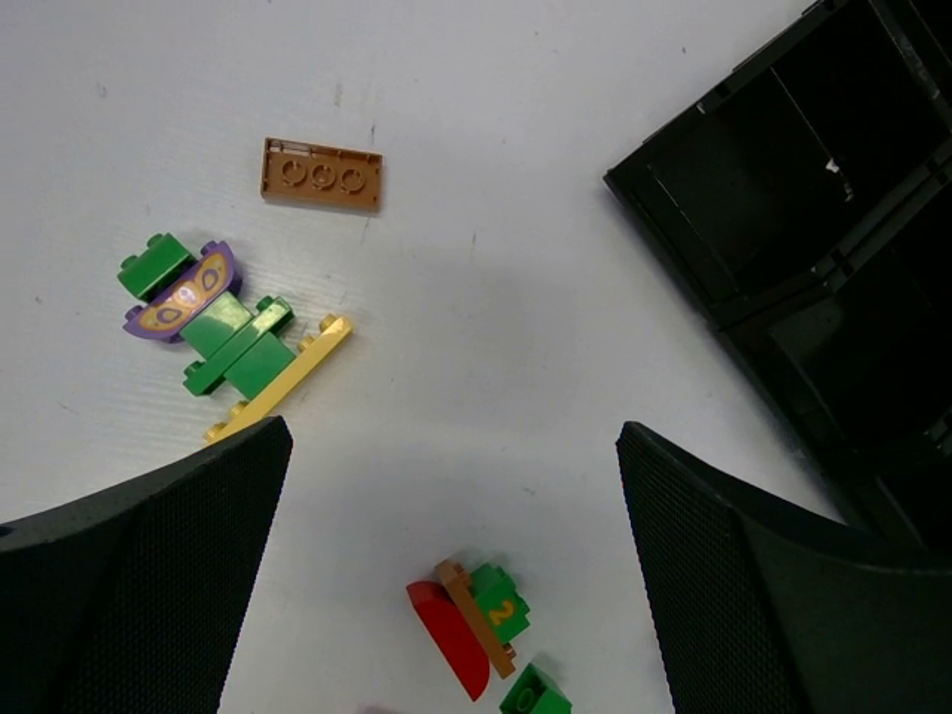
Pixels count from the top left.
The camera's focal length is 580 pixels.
* **true length of the small green brick @ (x=146, y=274):** 1.3 in.
